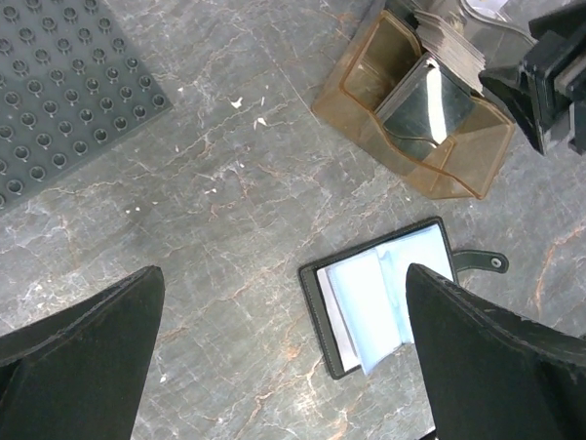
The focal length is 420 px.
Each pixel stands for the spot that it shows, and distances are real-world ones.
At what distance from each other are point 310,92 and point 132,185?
6.83 inches

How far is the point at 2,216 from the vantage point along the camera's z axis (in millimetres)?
288

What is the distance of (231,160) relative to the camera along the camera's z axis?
1.144 ft

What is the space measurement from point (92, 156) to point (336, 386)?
0.278 meters

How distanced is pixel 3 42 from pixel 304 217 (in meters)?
0.252

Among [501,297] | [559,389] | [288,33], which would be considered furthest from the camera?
[501,297]

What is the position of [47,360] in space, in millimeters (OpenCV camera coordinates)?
(-45, 26, 77)

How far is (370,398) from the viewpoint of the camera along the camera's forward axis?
15.27 inches

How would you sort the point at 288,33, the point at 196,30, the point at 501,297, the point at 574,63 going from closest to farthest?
1. the point at 574,63
2. the point at 196,30
3. the point at 288,33
4. the point at 501,297

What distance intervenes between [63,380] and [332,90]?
292 millimetres

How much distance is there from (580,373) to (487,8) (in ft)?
1.463

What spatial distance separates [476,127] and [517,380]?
0.365m

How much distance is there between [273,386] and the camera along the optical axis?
354 mm

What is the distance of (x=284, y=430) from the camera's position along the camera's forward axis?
1.171 feet

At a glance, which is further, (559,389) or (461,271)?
(461,271)

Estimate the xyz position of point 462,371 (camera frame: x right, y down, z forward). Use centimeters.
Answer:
(4.1, 3.6, 10.1)

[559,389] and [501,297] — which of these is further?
[501,297]

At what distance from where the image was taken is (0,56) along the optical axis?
276 millimetres

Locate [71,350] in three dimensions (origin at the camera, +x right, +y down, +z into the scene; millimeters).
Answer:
(-45, 27, 85)

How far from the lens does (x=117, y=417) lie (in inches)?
4.24

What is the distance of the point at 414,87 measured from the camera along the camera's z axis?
355mm

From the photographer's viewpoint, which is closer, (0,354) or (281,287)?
(0,354)

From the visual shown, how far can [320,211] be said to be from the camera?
0.376m
